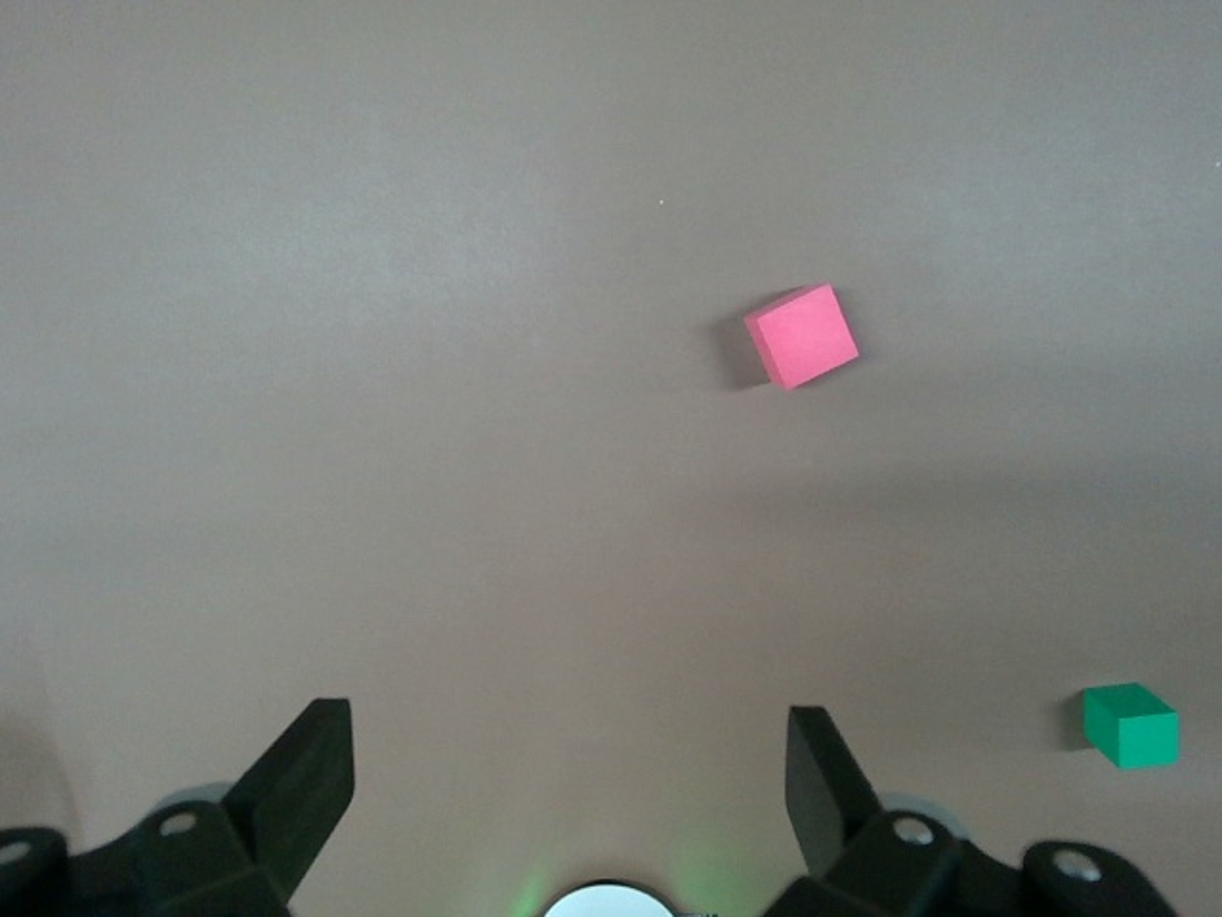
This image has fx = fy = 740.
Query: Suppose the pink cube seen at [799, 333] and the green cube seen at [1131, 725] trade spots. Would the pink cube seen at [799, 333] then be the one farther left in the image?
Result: no
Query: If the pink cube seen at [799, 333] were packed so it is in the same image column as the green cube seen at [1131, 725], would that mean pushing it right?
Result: yes
